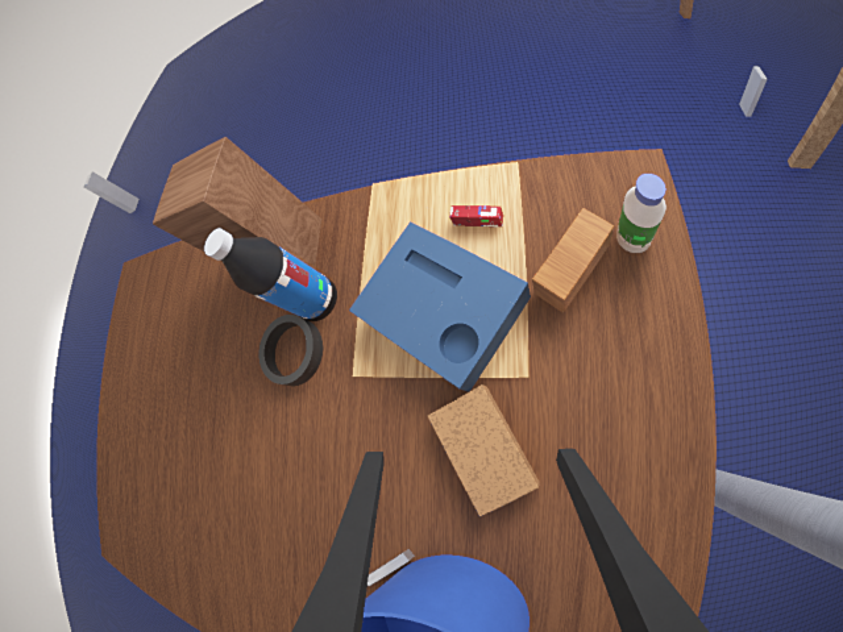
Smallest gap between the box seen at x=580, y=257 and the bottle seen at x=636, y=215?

1.2 cm

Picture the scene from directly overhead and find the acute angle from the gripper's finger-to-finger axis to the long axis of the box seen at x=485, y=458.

62 degrees

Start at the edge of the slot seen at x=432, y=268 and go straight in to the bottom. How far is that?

0.8 cm

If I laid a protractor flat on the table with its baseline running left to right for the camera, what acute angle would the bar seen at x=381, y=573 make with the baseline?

40 degrees

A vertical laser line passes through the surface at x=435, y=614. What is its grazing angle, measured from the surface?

0 degrees

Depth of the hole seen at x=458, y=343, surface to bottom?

1.8 cm

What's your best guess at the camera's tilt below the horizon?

65 degrees

